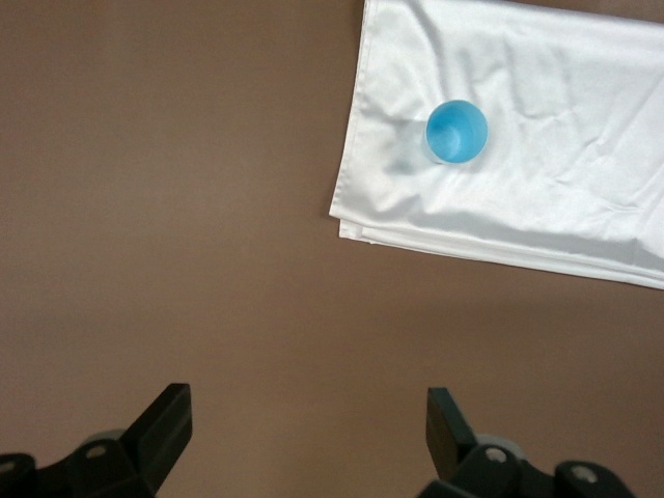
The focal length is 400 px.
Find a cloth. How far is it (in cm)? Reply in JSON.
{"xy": [561, 194], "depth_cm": 56.5}
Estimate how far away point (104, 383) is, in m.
0.607
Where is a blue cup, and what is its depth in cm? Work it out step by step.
Position in the image: (458, 129)
Endpoints: (425, 131), (488, 131)
Size in pixels = 488 - 425 = 63 px
Physical size ≈ 8.0 cm
Depth = focal length * physical size / size in pixels = 400 * 8.0 / 63 = 50.8 cm
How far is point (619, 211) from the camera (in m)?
0.565
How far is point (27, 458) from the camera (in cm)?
10.0
